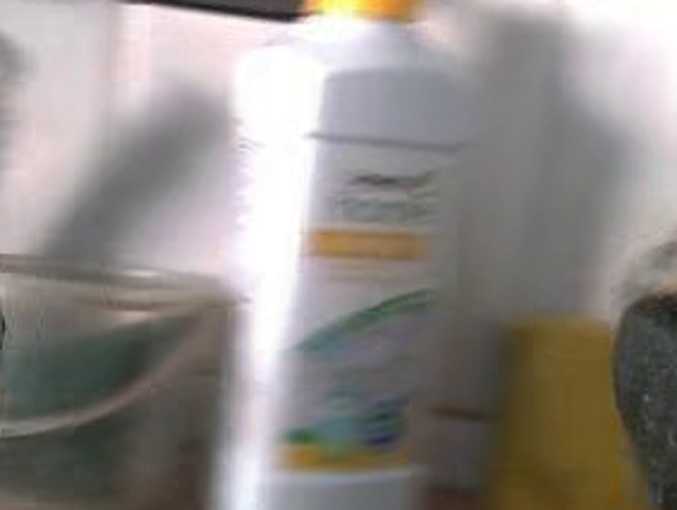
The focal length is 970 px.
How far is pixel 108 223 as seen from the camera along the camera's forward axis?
0.447 metres

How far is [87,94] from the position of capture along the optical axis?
437 mm

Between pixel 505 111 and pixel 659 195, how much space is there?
7.4 centimetres

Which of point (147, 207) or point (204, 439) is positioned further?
point (147, 207)

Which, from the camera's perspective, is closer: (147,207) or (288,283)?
(288,283)

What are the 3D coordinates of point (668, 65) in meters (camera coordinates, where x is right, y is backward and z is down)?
(0.135, -0.418, -0.078)

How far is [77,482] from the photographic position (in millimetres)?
348

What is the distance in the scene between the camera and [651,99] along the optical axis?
1.379 ft

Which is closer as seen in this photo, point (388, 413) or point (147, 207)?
point (388, 413)

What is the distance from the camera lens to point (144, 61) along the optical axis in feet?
1.420

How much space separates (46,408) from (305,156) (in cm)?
13.0

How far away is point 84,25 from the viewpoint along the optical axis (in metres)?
0.431

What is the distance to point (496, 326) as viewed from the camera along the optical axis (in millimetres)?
440

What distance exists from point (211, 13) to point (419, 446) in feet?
0.682

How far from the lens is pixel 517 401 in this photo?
0.412m

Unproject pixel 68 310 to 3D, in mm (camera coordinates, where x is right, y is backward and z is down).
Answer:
(-99, -341, 20)

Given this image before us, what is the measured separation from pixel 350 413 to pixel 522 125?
151mm

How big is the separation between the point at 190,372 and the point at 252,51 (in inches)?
5.97

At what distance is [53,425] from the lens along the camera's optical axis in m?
0.339

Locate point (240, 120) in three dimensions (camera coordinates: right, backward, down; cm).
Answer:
(-4.6, -43.5, -6.1)

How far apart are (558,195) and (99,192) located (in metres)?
0.207
